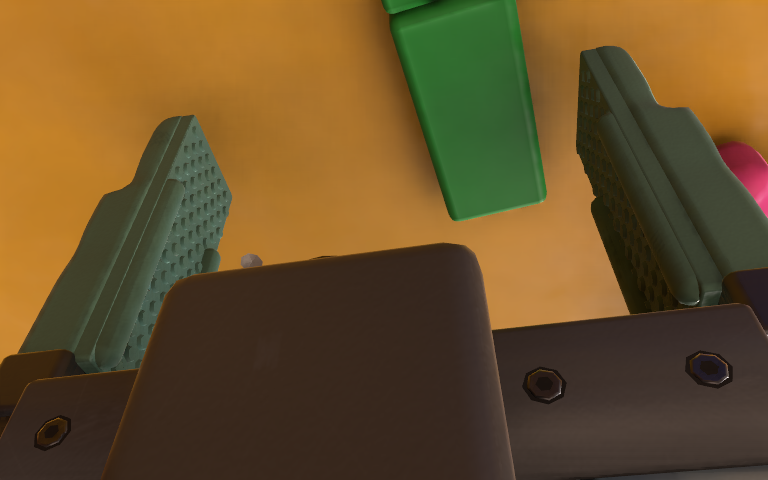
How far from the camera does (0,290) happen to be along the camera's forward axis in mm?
226

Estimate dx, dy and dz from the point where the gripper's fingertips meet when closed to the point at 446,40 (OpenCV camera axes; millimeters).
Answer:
(13, -19, -13)

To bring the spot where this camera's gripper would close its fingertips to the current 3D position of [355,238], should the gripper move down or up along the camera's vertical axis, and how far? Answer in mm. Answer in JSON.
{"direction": "down", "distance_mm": 28}

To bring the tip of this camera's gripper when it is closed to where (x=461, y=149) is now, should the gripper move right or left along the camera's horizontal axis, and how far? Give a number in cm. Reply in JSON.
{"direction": "right", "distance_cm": 2.0}

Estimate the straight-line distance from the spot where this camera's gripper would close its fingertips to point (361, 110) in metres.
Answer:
0.020

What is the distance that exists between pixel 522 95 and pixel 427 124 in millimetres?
25

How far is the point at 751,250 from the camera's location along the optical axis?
88 millimetres

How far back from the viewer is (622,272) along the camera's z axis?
0.120m

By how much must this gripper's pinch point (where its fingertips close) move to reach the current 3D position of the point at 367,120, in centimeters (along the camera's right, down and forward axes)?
(-0.6, -0.6, 1.9)

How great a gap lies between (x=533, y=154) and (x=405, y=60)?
46 millimetres

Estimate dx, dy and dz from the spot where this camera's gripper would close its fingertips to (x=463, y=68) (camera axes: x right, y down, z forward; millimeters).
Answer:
(18, -14, -8)

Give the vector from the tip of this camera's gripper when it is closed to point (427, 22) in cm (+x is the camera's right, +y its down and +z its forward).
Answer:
(0.9, -2.2, -1.6)

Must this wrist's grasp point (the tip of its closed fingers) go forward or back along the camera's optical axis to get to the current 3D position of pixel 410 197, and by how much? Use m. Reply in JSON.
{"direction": "forward", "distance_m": 0.039}

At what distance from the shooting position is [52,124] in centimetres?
17.5

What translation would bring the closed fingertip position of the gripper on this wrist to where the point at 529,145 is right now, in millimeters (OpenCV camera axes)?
(38, 3, 8)

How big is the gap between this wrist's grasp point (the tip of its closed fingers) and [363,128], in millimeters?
22

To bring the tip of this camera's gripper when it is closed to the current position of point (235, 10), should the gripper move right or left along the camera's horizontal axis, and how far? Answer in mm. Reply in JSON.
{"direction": "left", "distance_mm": 39}

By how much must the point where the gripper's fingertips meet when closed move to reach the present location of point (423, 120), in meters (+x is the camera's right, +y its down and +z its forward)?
(0.009, -0.003, 0.003)

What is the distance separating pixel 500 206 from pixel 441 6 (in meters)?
0.063

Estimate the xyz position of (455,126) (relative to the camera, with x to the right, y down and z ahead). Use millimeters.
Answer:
(19, -30, 160)
